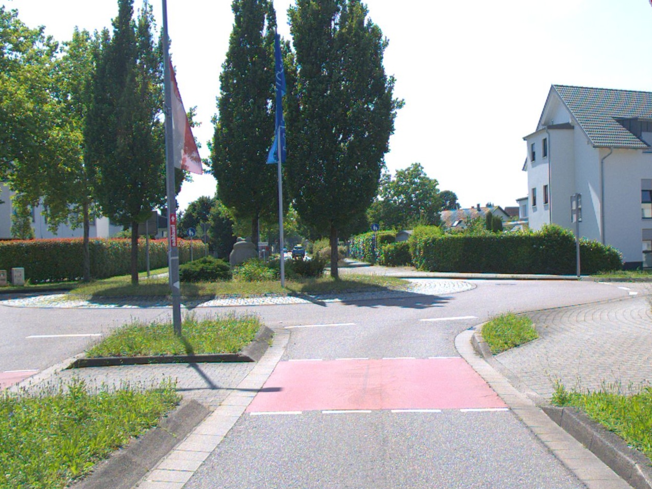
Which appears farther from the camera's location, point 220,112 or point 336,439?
point 220,112

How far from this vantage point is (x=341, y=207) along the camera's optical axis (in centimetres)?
2767

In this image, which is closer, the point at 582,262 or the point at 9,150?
the point at 9,150

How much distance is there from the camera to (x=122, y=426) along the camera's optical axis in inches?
259

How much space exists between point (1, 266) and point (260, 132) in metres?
23.5

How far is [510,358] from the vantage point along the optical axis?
1199cm

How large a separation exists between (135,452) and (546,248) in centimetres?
3884

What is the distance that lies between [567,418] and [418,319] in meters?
10.8

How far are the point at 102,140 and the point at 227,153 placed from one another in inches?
272

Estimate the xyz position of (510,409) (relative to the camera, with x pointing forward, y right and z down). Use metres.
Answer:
(8.16, 1.83, 1.57)

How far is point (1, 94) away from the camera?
35.6 metres

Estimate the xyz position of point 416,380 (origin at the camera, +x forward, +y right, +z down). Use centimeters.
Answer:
(1025, 113, 161)

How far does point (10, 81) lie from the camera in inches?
1418

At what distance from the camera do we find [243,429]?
7.60 meters

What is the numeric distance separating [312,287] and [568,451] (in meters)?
19.8

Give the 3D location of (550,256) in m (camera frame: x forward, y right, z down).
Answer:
(42.80, 11.72, 0.61)

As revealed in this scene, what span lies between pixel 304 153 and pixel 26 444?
72.8 feet

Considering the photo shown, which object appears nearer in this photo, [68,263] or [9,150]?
[9,150]

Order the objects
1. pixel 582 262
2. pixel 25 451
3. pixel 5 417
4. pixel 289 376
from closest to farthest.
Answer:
pixel 25 451 < pixel 5 417 < pixel 289 376 < pixel 582 262

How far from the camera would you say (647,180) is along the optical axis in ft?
157

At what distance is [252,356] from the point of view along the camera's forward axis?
12533 millimetres

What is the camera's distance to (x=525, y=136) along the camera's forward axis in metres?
55.4

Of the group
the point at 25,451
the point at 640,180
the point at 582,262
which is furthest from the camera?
the point at 640,180
